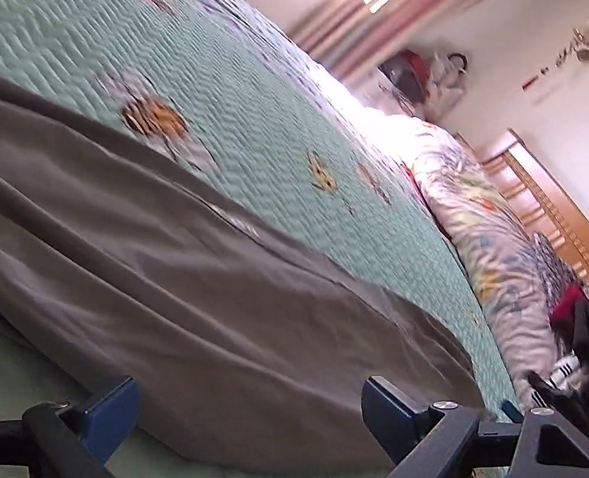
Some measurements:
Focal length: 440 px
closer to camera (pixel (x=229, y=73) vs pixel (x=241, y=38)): pixel (x=229, y=73)
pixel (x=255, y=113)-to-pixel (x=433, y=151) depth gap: 100.2 cm
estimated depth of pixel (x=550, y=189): 171.3 cm
